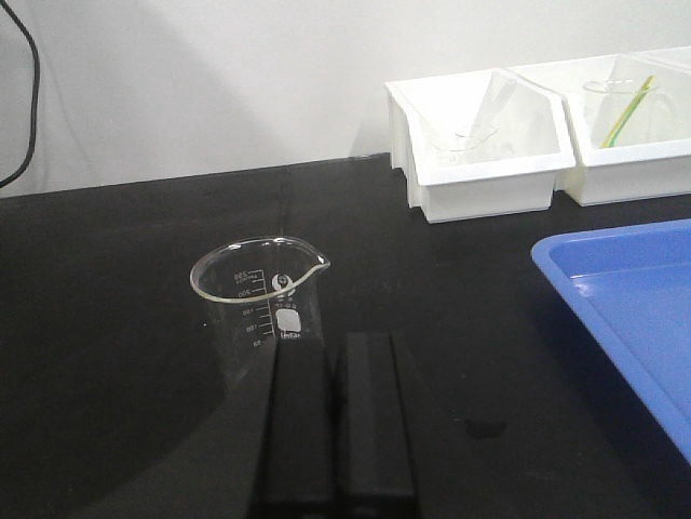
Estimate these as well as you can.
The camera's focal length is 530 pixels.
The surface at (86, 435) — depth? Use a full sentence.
The depth of the surface at (86, 435) is 35.2 centimeters.

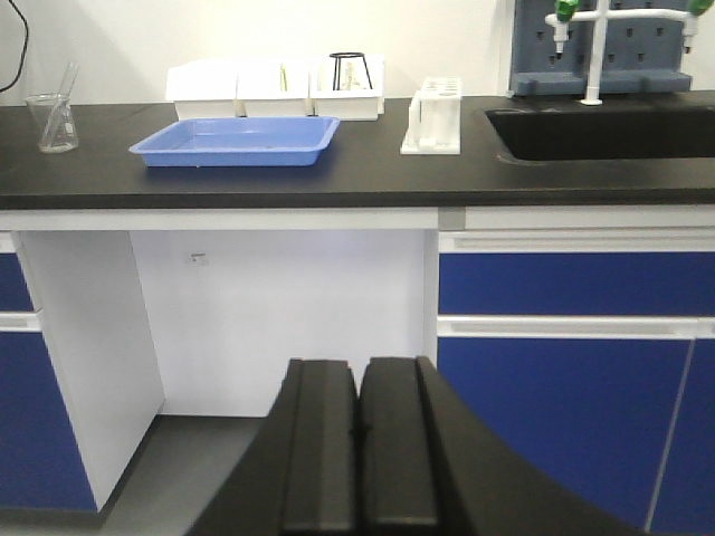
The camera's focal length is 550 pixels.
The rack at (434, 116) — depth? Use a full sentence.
The depth of the rack at (434, 116) is 94.4 centimeters.

